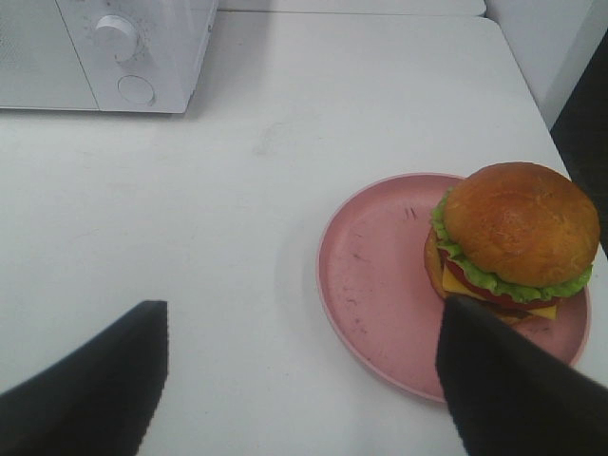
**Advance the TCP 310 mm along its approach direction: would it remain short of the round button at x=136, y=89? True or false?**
True.

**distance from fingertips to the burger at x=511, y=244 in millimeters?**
That's about 219 mm.

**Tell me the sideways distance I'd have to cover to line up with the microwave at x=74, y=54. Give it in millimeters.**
212 mm left.

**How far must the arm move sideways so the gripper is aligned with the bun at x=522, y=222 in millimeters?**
Around 139 mm right.

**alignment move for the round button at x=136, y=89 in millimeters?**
About 163 mm left and 13 mm up.

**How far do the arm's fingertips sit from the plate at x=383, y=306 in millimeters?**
Looks like 274 mm.

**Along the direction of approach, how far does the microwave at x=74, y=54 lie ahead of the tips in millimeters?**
I'd say 385 mm.

